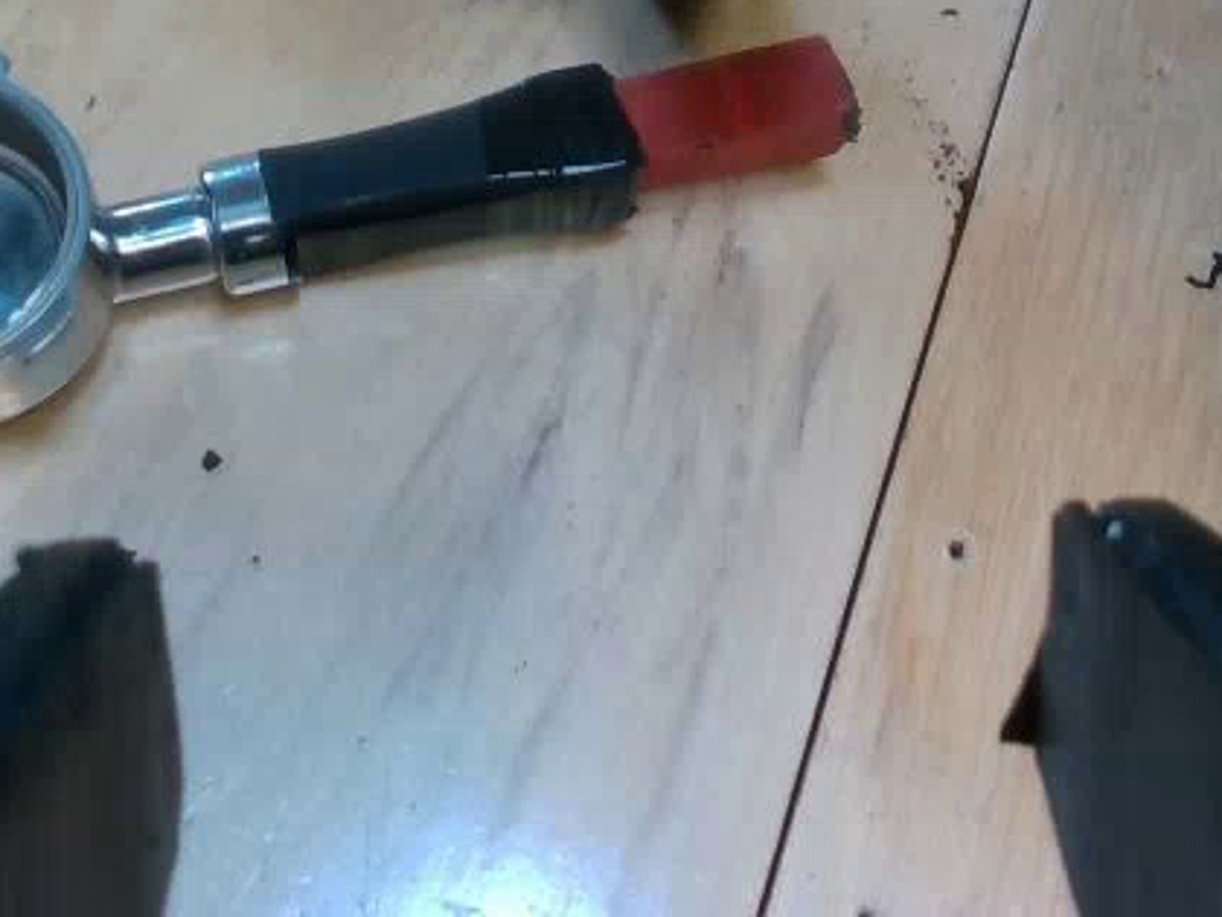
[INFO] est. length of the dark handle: 7.0 cm
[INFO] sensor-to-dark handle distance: 33.7 cm
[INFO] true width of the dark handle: 2.5 cm
